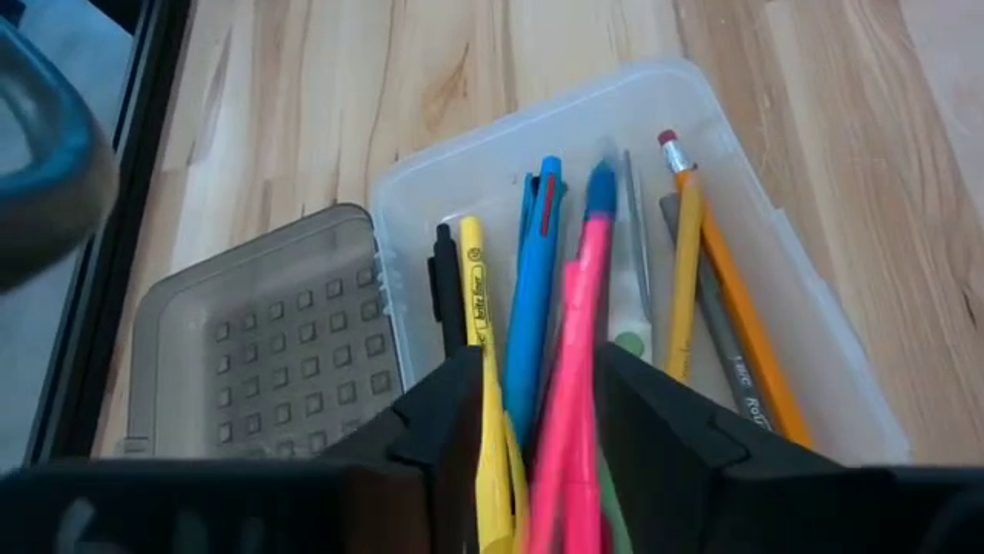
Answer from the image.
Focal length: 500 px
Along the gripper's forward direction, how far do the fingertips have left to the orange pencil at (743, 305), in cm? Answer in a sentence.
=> Only counting the approach direction, the orange pencil at (743, 305) is forward of the fingertip plane by 5.3 cm.
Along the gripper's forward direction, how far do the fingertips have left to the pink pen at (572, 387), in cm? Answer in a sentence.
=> Only counting the approach direction, the pink pen at (572, 387) is forward of the fingertip plane by 4.6 cm.
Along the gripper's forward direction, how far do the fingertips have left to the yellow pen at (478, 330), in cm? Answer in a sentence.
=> Only counting the approach direction, the yellow pen at (478, 330) is forward of the fingertip plane by 7.0 cm.
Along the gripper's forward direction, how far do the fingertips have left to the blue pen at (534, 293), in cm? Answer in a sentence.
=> Only counting the approach direction, the blue pen at (534, 293) is forward of the fingertip plane by 7.4 cm.
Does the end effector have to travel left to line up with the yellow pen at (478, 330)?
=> yes
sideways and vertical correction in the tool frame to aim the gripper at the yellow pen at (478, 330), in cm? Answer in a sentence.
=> The alignment correction needed for the yellow pen at (478, 330) in the tool frame is 1.6 cm to the left and 2.4 cm down.
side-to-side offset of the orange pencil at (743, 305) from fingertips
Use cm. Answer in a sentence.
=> Taken left-right from the claw, the orange pencil at (743, 305) is located 7.0 cm to the right.
